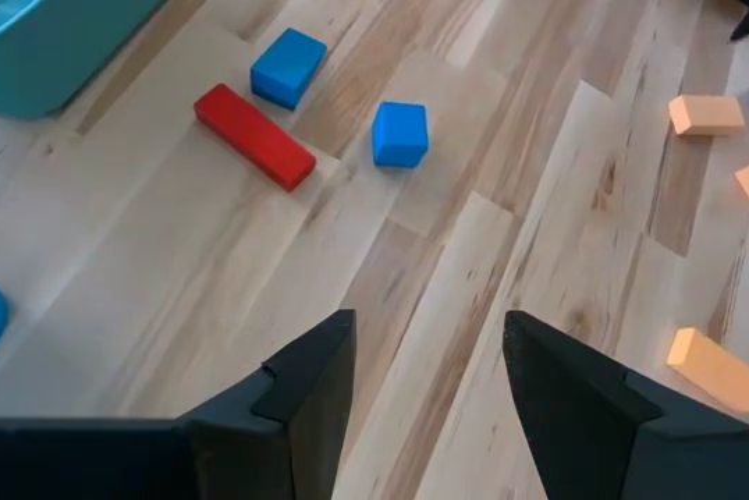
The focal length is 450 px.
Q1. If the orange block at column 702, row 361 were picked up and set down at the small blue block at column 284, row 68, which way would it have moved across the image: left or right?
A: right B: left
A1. B

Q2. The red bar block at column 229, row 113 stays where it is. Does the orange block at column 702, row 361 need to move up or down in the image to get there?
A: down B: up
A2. B

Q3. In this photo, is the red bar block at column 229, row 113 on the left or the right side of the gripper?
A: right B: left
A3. B

